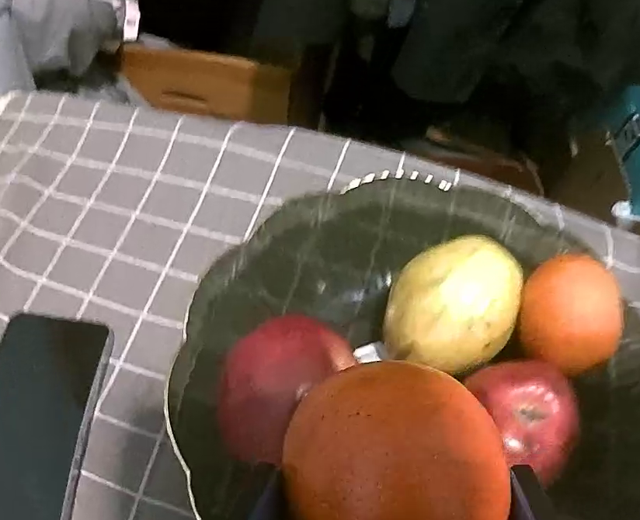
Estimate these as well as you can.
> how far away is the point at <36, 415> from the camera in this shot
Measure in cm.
approximately 21 cm
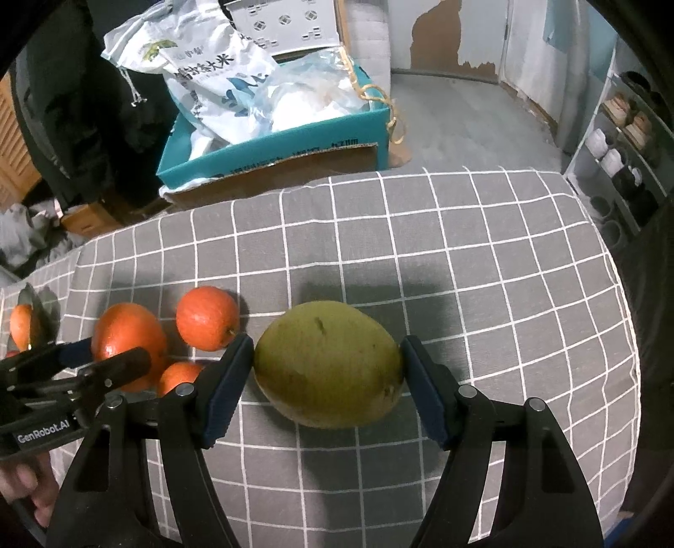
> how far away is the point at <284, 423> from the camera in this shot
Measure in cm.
approximately 15 cm
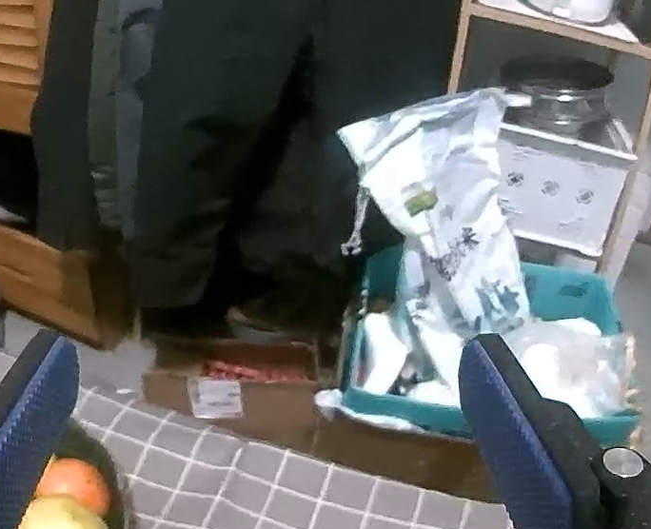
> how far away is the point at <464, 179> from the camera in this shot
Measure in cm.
approximately 68 cm
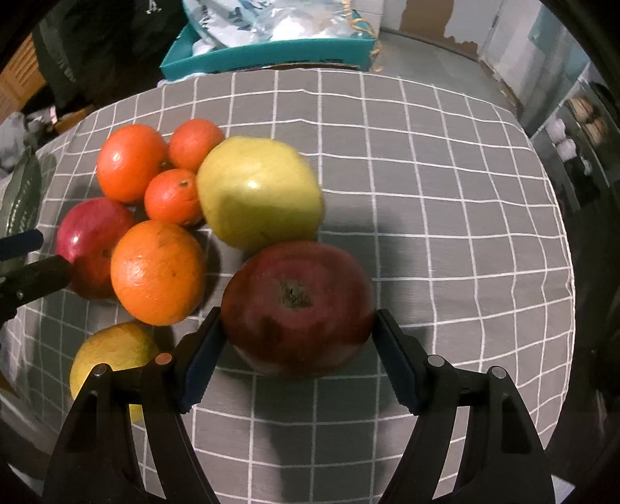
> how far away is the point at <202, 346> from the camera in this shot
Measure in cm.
approximately 8 cm
